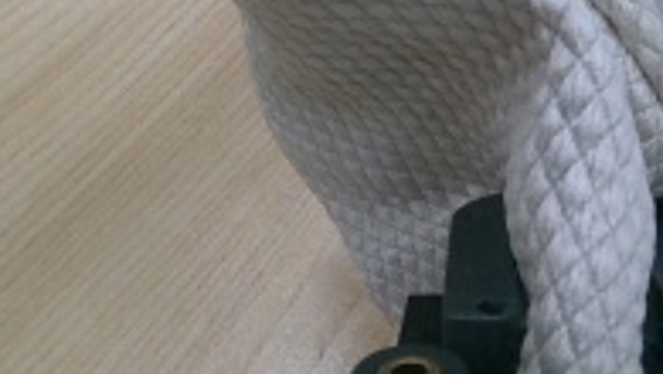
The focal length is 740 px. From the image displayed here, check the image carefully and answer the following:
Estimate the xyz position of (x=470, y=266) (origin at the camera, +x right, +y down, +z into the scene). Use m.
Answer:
(0.016, 0.009, 0.084)

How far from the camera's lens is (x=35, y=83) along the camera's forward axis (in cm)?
18.6

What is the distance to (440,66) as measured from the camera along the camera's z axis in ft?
0.30

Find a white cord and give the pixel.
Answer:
(515, 93)

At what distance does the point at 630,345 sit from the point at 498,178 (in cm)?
3.5

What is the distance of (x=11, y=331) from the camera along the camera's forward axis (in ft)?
0.52

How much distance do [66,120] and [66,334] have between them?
0.05 meters

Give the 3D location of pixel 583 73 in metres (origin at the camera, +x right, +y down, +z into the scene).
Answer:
(0.028, -0.013, 0.079)

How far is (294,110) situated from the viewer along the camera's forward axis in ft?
0.36

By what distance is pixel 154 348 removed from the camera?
0.15m

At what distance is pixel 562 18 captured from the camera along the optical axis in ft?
0.26

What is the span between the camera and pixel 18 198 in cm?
17.2

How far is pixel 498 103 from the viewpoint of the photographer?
0.302 ft

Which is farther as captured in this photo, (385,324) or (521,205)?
(385,324)

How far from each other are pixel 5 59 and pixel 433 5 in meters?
0.13

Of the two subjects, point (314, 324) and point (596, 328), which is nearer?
point (596, 328)

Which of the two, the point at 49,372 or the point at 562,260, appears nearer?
the point at 562,260
